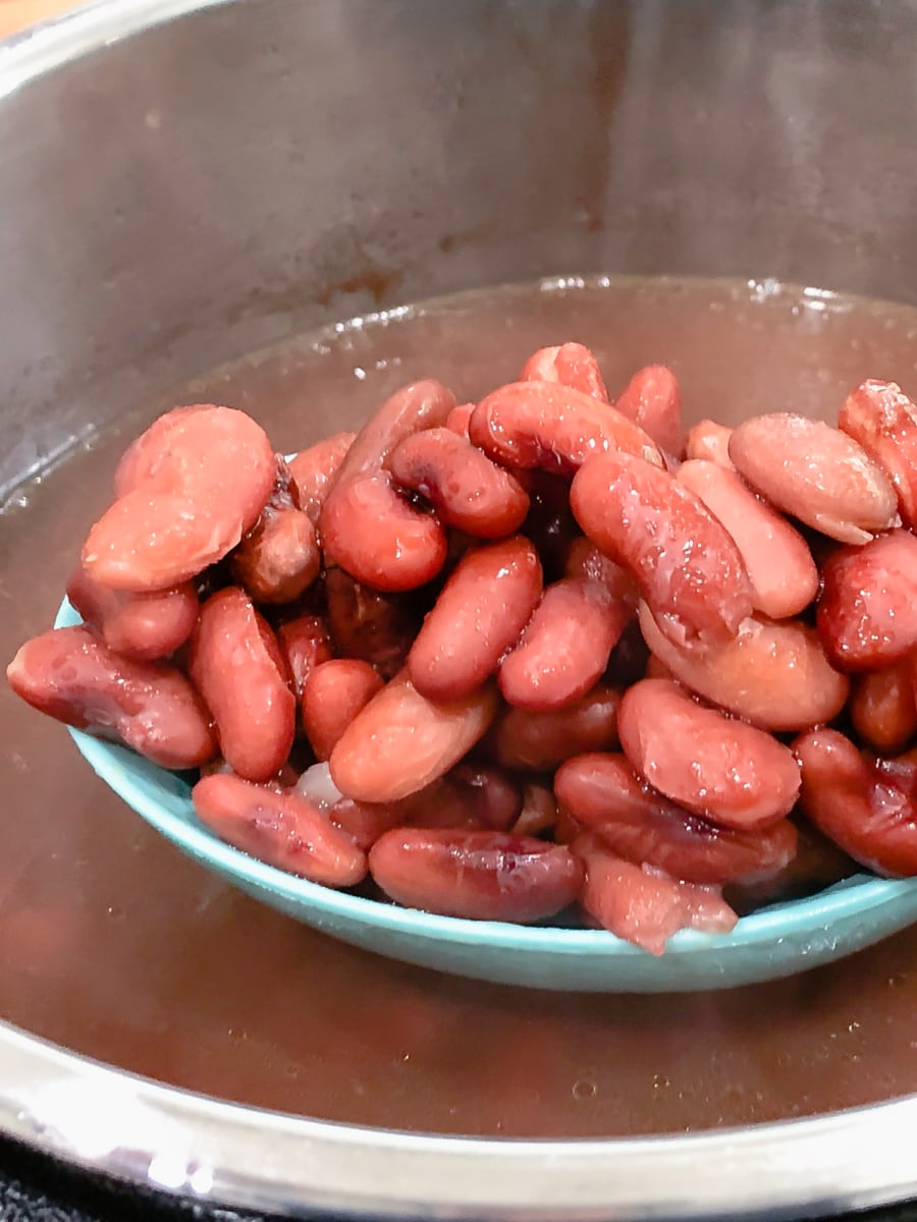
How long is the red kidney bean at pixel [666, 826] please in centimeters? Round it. The overall length of the red kidney bean at pixel [666, 826] works out to 2 cm.
